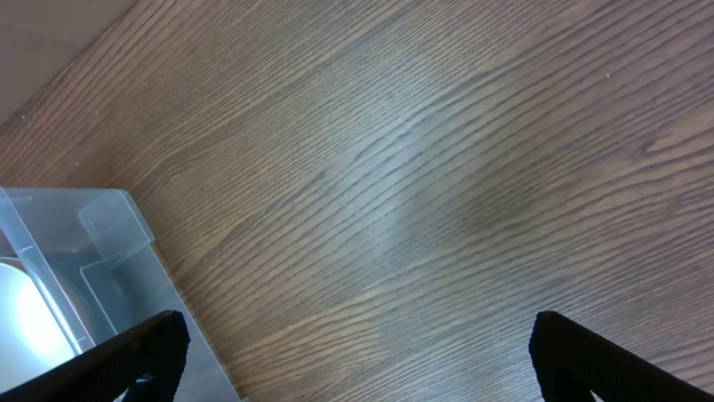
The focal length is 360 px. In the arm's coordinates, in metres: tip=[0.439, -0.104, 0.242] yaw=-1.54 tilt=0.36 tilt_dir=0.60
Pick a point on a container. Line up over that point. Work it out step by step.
Container: at (78, 238)
Spot straight below the gripper: (408, 205)
Offset right in the picture: about -0.334 m
Offset up in the picture: about -0.042 m
Picture right, in the arm's axes = (cos(yaw), sin(yaw)) = (cos(-1.54), sin(-1.54)) = (0.031, -1.000)
Picture up, in the arm's axes = (-sin(yaw), cos(yaw)) = (1.000, 0.031)
Move = offset right * picture right + offset up * picture up = -0.334 * (0.031, -1.000) + (-0.042) * (1.000, 0.031) = (-0.052, 0.333) m
Goal = tip + move = (0.439, -0.104) + (-0.052, 0.333) = (0.387, 0.229) m
Length of the move = sqrt((-0.052)^2 + 0.333^2) = 0.337 m
Lined up to begin with (within 0.02 m)? 0.337 >= 0.02, so no
